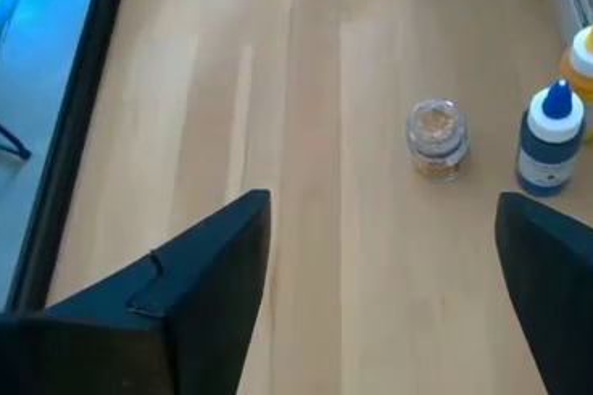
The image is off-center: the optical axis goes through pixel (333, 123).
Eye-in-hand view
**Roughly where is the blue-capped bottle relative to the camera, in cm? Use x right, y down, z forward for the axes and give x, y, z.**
(11.6, 0.9, 27.8)

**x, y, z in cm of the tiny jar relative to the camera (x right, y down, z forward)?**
(6.5, 0.7, 32.9)

